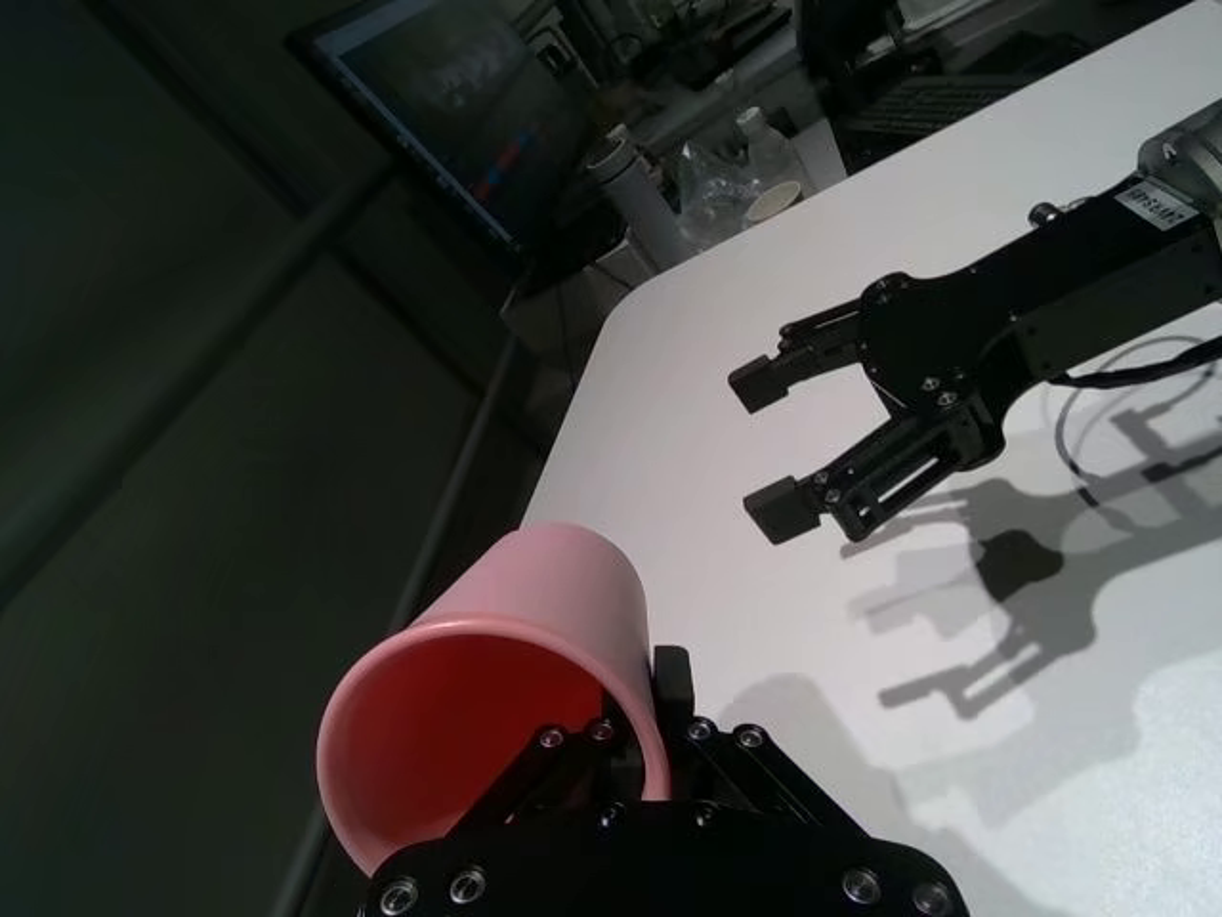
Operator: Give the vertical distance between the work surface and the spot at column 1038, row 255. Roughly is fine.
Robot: 0.12 m
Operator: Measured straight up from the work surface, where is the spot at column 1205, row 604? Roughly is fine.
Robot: 0.00 m
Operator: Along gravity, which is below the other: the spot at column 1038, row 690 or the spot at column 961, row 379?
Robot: the spot at column 1038, row 690
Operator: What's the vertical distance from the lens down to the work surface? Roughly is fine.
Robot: 0.27 m
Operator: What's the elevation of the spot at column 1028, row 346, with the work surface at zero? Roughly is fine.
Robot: 0.11 m
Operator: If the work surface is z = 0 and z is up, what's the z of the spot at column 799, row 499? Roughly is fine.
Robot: 0.12 m
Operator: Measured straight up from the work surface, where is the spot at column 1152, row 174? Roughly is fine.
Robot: 0.12 m
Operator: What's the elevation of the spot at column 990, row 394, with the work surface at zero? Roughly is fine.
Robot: 0.11 m
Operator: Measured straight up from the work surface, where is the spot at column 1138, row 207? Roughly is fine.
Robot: 0.12 m
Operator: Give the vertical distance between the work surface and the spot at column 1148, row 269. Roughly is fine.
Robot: 0.12 m
